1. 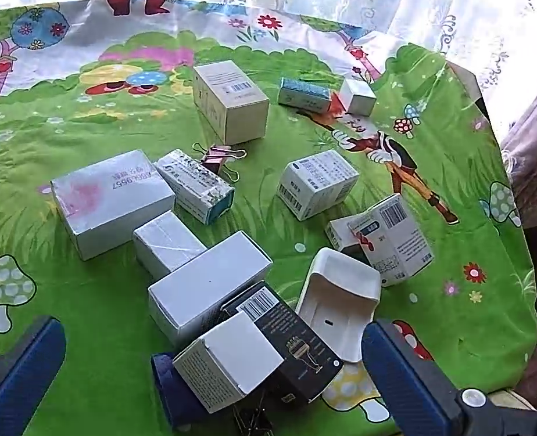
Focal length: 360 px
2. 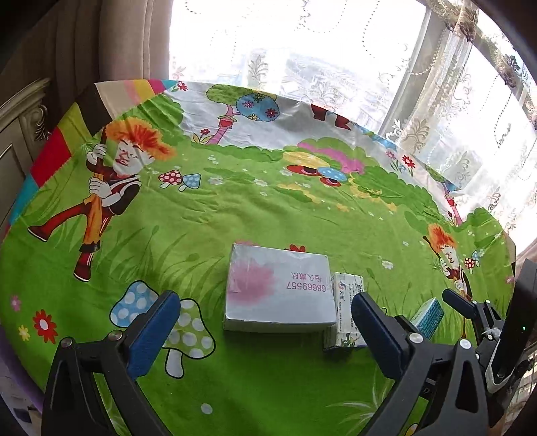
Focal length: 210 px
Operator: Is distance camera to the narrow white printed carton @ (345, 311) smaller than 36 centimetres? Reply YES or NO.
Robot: YES.
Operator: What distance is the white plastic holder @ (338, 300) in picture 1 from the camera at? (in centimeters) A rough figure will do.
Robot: The white plastic holder @ (338, 300) in picture 1 appears at a camera distance of 28 centimetres.
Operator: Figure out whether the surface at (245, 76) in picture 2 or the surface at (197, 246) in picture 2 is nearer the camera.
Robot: Of the two, the surface at (197, 246) in picture 2 and the surface at (245, 76) in picture 2, the one nearest the camera is the surface at (197, 246) in picture 2.
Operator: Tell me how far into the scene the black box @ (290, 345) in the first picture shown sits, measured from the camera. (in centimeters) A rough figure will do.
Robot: The z-distance from the camera to the black box @ (290, 345) in the first picture shown is 22 centimetres.
